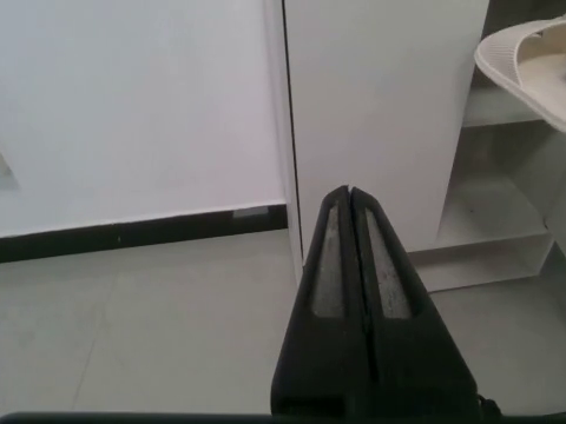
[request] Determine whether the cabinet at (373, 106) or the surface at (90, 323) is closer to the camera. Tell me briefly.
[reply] Looks like the cabinet at (373, 106).
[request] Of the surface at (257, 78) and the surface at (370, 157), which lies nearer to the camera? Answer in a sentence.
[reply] It's the surface at (370, 157).
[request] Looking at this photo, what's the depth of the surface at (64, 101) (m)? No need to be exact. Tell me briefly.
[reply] About 0.79 m from the camera.
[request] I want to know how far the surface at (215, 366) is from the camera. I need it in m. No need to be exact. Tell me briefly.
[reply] Maybe 0.75 m.
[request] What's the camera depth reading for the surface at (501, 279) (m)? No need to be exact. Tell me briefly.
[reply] 0.83 m or so.
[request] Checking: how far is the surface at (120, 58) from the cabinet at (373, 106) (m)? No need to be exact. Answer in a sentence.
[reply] I get 0.51 m.
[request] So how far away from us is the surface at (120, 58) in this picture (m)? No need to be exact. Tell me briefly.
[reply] Roughly 0.76 m.
